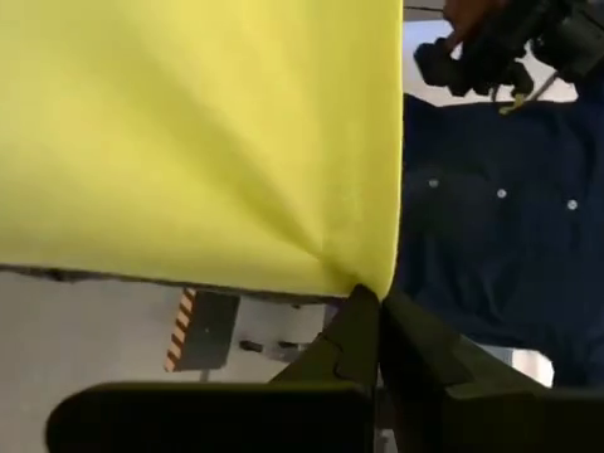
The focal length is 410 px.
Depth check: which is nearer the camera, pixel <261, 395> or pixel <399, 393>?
Pixel <261, 395>.
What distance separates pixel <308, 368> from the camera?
Approximately 6.2 cm.
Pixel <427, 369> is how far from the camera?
Approximately 6.1 cm.
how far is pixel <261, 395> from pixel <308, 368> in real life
Approximately 2.8 cm.
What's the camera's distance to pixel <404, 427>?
Approximately 7.0 cm.
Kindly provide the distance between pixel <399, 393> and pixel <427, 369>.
Approximately 1.5 cm.
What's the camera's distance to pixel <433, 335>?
Approximately 7.1 cm.
